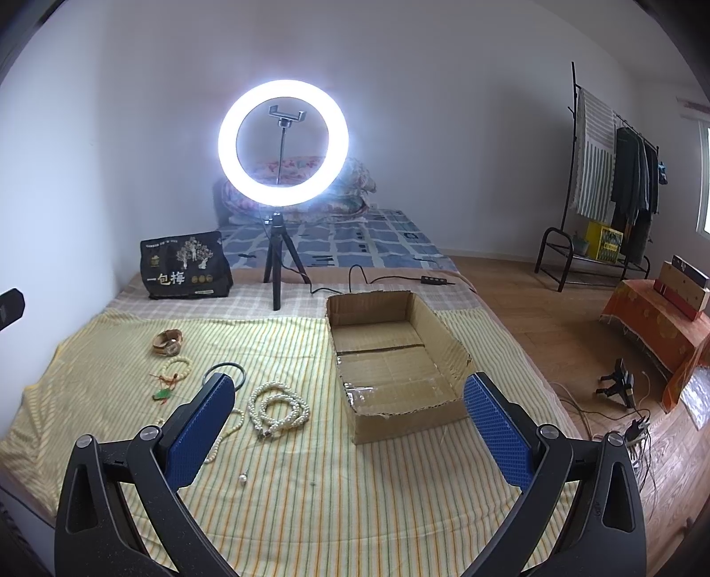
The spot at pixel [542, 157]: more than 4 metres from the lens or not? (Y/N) N
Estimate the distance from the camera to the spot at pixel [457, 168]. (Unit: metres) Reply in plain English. The spot at pixel [457, 168] lies at roughly 1.611 metres from the camera.
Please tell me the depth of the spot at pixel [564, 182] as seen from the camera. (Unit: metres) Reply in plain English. The camera is separated from the spot at pixel [564, 182] by 1.580 metres.
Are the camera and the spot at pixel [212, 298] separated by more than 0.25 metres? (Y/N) Y
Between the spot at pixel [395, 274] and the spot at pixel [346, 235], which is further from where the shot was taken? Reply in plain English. Comparing the spot at pixel [346, 235] with the spot at pixel [395, 274], the object at greater depth is the spot at pixel [346, 235].
